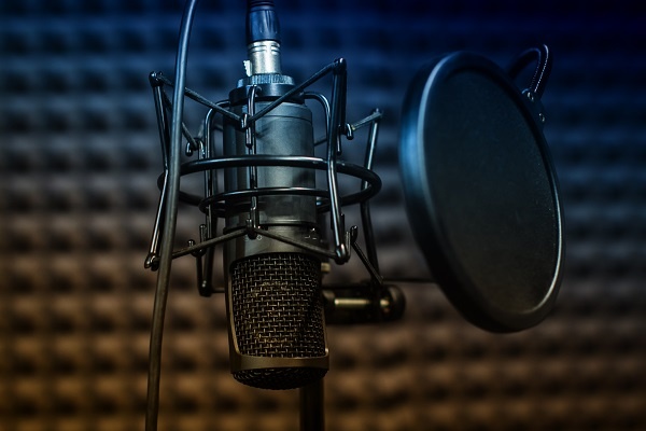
Query: For this image, determine the depth of the black metal rod at column 332, row 157. (in cm) Number only.
Result: 65.8
Query: In the real world, how wide is the microphone body? (in cm) Number only.
Result: 5.6
Query: Camera-to-pop filter frame ring range? (in cm) Number only.
Result: 58.5
